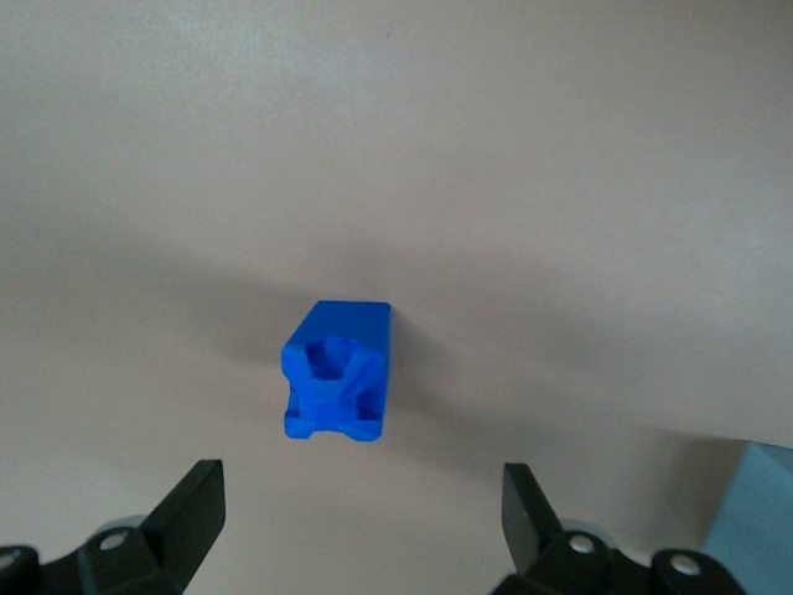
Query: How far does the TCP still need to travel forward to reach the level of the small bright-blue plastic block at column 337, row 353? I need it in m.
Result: around 0.066 meters
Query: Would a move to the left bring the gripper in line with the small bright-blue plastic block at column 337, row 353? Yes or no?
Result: yes
